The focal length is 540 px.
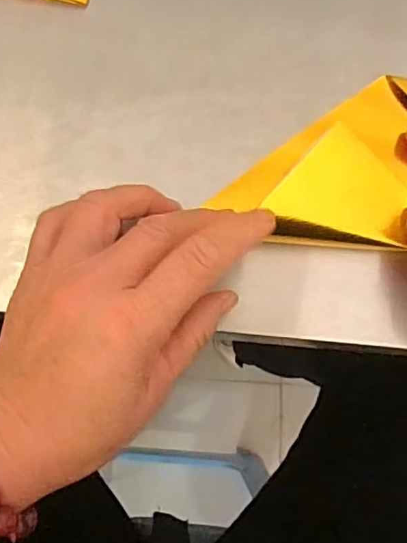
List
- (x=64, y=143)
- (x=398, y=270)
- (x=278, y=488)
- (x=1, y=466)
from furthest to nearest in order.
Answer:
(x=278, y=488)
(x=398, y=270)
(x=64, y=143)
(x=1, y=466)

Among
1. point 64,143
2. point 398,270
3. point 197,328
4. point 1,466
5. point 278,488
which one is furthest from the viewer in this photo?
point 278,488

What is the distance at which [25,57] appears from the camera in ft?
0.975

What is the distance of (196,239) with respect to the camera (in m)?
0.221

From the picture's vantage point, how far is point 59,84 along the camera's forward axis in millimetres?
296

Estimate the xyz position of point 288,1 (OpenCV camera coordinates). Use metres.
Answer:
(0.052, -0.164, 0.323)

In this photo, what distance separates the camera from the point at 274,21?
0.319m

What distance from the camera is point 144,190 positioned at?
0.260 meters

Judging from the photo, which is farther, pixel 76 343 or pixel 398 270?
pixel 398 270

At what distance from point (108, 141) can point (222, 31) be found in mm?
98

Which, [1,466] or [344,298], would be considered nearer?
[1,466]

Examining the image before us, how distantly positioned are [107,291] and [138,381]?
0.039 m

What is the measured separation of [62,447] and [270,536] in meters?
0.313

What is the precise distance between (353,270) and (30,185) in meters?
0.177

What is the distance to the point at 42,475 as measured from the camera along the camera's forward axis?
0.726ft

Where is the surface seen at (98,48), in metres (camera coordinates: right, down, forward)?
(-0.060, -0.129, 0.301)

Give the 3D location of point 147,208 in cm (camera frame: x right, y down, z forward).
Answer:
(-2.7, -3.0, 25.9)

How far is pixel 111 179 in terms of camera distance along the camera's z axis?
28.6 centimetres

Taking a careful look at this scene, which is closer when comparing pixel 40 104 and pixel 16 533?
pixel 16 533

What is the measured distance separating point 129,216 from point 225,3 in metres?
0.159

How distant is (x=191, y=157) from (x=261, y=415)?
2.548 feet

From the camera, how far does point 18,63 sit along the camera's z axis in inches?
11.69

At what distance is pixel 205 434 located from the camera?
38.39 inches
